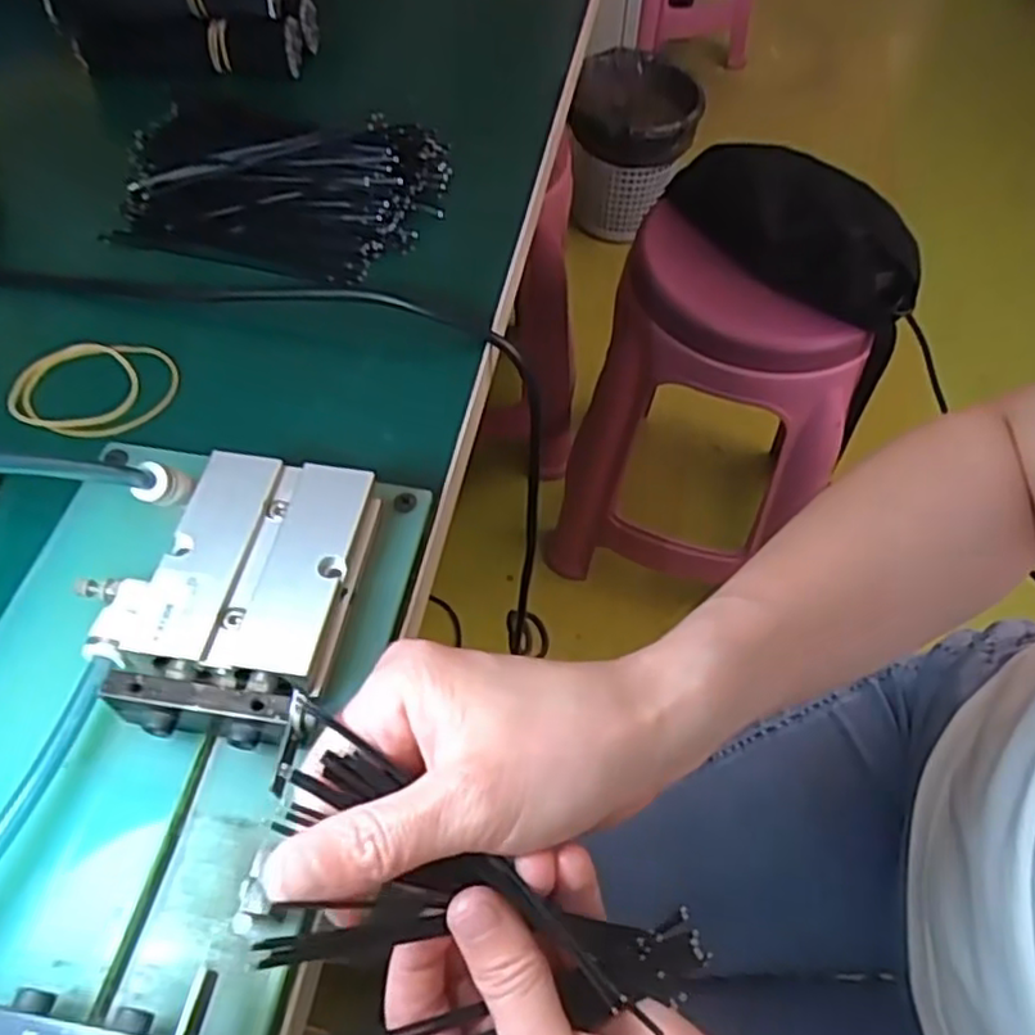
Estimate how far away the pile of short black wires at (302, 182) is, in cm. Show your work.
Edge pixels: (132, 160), (444, 215)
Actual size ≈ 14.9 cm
Size in pixels = √((444 − 132)² + (215 − 160)²) = 317 px
Focal length ≈ 800 px
Distance = focal length × actual size / size in pixels = 800 × 14.9 / 317 = 37.6 cm
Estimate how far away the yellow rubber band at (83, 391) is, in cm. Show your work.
Edge pixels: (8, 388), (178, 394)
Actual size ≈ 6.7 cm
Size in pixels = √((178 − 8)² + (394 − 388)²) = 170 px
Distance = focal length × actual size / size in pixels = 800 × 6.7 / 170 = 31.5 cm
